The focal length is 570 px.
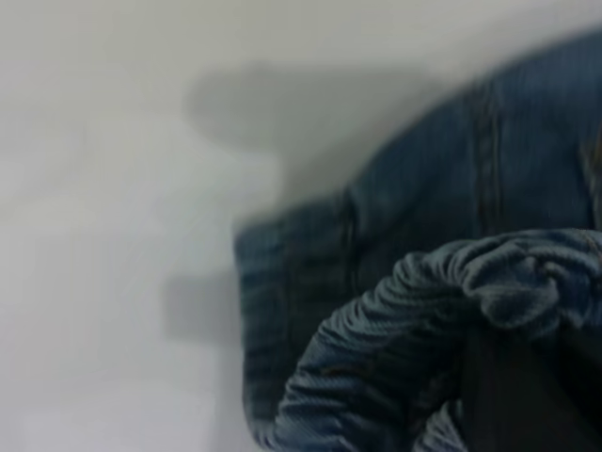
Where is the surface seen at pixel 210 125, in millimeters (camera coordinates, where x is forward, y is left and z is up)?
(212, 35, 39)

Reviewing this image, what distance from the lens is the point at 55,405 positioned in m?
0.215

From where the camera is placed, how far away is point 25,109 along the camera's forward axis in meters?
0.208

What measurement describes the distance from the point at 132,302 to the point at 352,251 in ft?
0.276

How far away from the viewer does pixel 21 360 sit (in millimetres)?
214

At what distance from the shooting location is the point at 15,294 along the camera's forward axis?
0.696 feet

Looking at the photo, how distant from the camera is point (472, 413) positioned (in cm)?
12.0

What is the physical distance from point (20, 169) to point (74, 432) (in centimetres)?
9.9

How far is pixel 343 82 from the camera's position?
0.700 feet

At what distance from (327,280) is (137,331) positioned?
7.5cm

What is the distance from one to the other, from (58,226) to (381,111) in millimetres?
125

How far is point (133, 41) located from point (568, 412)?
184mm

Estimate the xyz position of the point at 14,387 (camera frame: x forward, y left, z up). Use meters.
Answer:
(0.214, 0.107, -0.057)

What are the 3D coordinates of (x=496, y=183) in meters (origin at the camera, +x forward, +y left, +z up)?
(0.188, -0.062, 0.016)

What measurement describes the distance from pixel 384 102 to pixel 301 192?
4.5 cm

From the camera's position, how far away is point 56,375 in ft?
0.704

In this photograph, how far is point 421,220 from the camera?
0.626 ft

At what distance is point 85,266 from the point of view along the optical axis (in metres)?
0.213
